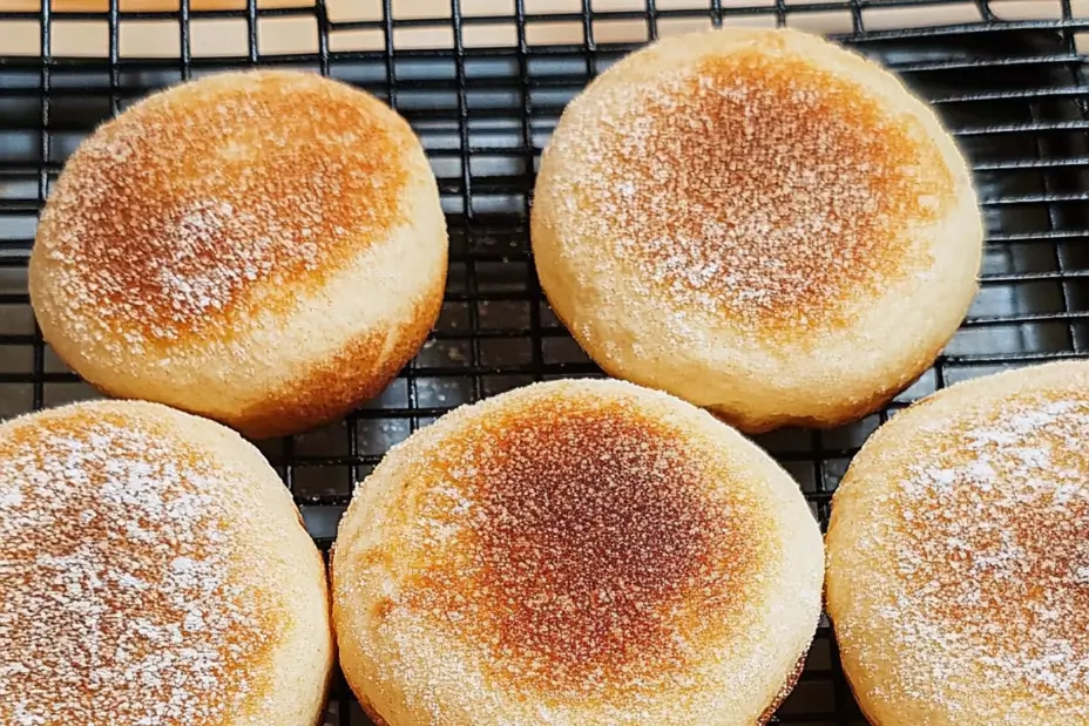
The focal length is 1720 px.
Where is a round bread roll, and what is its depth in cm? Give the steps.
Pixel: (757, 226)
Endpoints: (542, 170), (975, 286)
Size in pixels = √((975 - 542)² + (286 - 170)²) = 448 px
Real size ≈ 9.3 cm
Depth = focal length · real size / size in pixels = 1720 · 9.3 / 448 = 35.7 cm
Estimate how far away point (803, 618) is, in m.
0.330
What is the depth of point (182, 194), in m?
0.356
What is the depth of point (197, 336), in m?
0.348
